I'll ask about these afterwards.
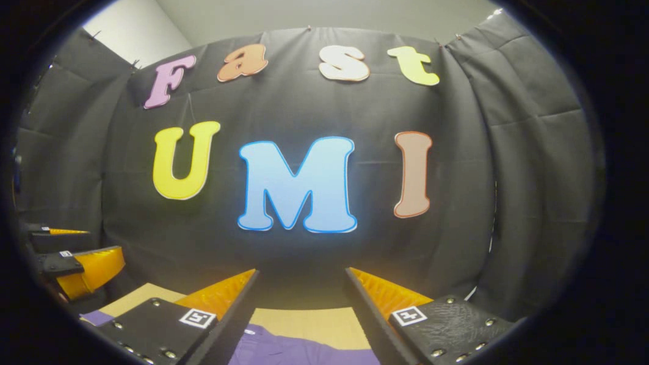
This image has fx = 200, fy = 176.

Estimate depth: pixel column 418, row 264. Around 616 millimetres
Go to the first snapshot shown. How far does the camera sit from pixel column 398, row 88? Around 661 millimetres
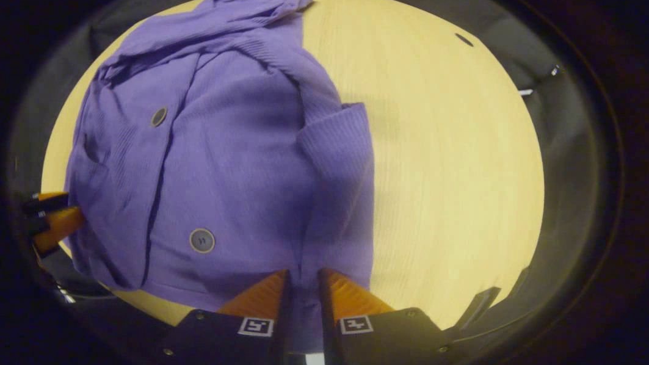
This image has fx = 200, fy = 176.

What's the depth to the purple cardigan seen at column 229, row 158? Around 126 millimetres
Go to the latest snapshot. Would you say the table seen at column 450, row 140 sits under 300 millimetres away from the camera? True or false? True
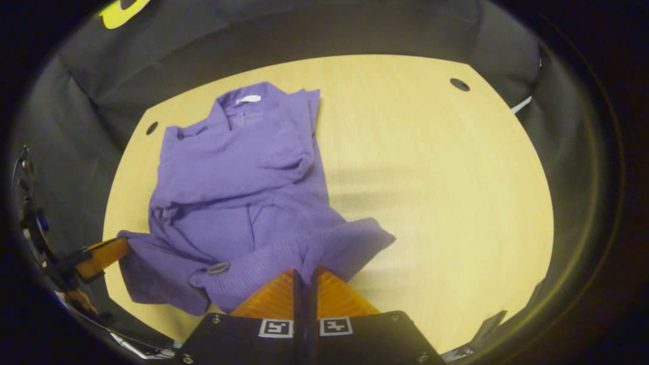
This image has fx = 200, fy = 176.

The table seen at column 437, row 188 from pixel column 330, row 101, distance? Around 255 millimetres
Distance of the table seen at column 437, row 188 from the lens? Around 250 millimetres
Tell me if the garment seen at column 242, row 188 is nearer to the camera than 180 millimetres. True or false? False
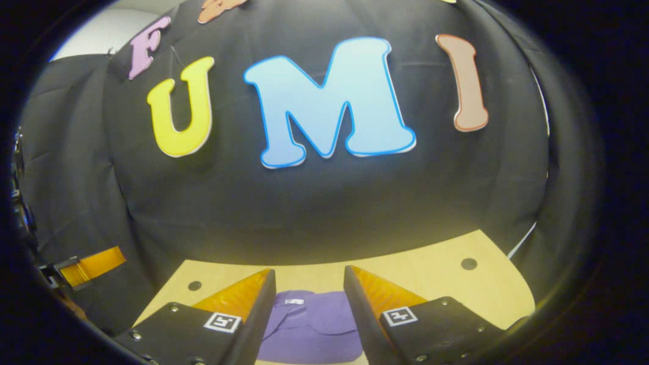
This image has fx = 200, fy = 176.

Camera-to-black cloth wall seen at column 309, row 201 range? Around 487 millimetres
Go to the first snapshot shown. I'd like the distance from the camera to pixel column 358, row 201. Around 606 millimetres
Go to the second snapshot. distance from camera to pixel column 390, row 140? Around 161 millimetres
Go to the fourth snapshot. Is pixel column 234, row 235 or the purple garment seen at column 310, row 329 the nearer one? The purple garment seen at column 310, row 329
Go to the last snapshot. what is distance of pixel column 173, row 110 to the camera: Around 416 millimetres
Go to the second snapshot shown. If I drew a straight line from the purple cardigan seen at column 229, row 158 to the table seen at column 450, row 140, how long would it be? Around 207 millimetres
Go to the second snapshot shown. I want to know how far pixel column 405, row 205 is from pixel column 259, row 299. Around 132 millimetres
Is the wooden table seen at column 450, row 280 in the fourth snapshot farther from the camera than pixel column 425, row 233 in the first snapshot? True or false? False
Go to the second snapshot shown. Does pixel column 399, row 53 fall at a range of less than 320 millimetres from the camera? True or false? True
